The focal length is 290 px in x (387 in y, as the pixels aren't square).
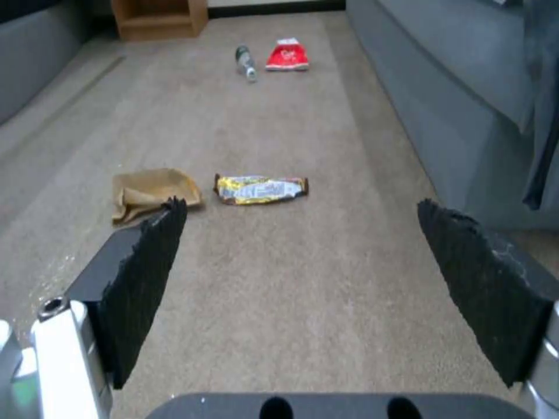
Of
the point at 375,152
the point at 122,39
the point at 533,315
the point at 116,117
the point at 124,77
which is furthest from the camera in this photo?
the point at 122,39

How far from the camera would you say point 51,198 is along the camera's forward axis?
0.628m

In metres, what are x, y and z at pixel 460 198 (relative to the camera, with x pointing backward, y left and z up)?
(-0.489, -0.313, 0.016)

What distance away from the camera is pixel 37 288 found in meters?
0.471

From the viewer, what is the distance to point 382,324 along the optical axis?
406 millimetres

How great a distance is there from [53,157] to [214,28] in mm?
1027

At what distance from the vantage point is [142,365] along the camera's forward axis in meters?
0.381

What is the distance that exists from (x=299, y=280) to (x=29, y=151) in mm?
809

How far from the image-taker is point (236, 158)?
0.699m

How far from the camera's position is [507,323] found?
0.083 meters

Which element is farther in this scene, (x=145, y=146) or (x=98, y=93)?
(x=98, y=93)

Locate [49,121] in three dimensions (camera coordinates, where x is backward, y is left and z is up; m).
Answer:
(-0.886, 0.730, 0.212)

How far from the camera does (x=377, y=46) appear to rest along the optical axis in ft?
3.113

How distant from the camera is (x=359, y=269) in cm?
46.8

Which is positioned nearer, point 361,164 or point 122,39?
point 361,164

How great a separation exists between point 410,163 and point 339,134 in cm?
18.9

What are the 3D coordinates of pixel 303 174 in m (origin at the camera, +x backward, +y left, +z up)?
(-0.641, -0.051, 0.061)

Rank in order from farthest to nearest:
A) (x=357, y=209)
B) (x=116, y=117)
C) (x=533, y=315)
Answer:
(x=116, y=117)
(x=357, y=209)
(x=533, y=315)

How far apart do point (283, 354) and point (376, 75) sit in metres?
0.850

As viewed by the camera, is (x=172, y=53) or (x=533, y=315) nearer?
(x=533, y=315)

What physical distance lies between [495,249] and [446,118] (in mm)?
512

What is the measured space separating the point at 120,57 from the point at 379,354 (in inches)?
55.37

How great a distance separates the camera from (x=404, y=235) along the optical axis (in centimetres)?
51.0
